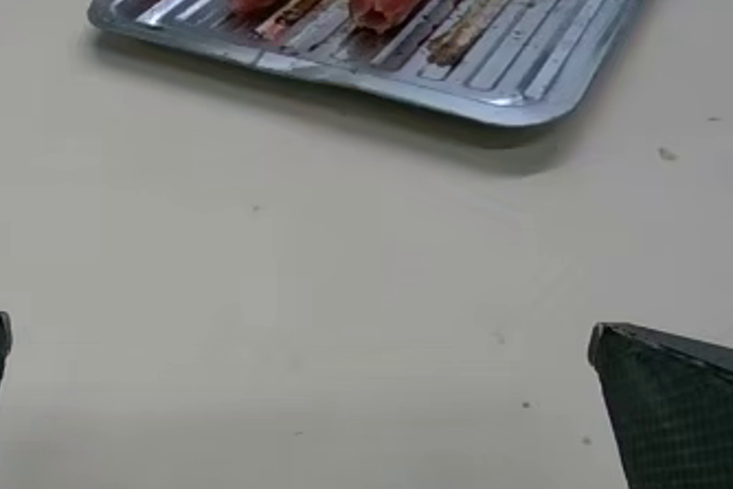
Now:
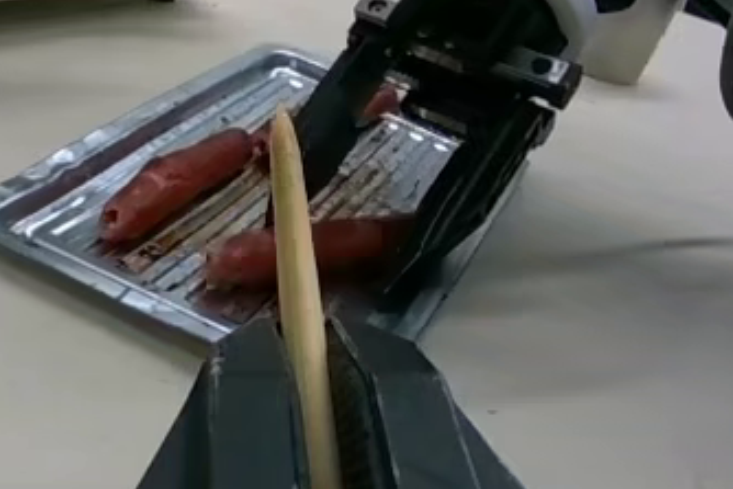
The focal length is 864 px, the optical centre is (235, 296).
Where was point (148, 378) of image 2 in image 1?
[298, 144]
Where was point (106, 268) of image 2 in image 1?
[239, 41]
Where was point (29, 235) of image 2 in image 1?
[154, 23]
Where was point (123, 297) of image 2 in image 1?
[258, 61]
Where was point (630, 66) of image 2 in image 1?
out of view
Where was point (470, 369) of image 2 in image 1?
[677, 77]
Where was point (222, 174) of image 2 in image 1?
out of view
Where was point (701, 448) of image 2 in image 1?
out of view
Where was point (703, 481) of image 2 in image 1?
out of view
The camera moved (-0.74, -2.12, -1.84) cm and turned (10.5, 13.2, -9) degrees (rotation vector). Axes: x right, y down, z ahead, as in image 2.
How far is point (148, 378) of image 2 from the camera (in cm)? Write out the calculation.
In image 1: (298, 144)
Lens distortion: small
Without the rotation = (298, 144) rotated by (-10.5, -13.2, 9) degrees = (109, 299)
Disparity in y = 299 - 378 = -79 px
Pixels from centre = 299 - 296 = 3 px
Depth = (focal length * move down - pixels from centre * move ahead) / disparity = (864 * (-2.12) - 3 * (-1.84)) / (-79) = (-1831.68 - (-5.52)) / (-79) = -1826.16 / (-79) = 23.1 cm
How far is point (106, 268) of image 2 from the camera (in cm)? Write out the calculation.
In image 1: (239, 41)
Lens distortion: small
Without the rotation = (239, 41) rotated by (-10.5, -13.2, 9) degrees = (68, 191)
Disparity in y = 191 - 268 = -77 px
Pixels from centre = 191 - 296 = -105 px
Depth = (focal length * move down - pixels from centre * move ahead) / disparity = (864 * (-2.12) - (-105) * (-1.84)) / (-77) = (-1831.68 - 193.2) / (-77) = -2024.88 / (-77) = 26.3 cm
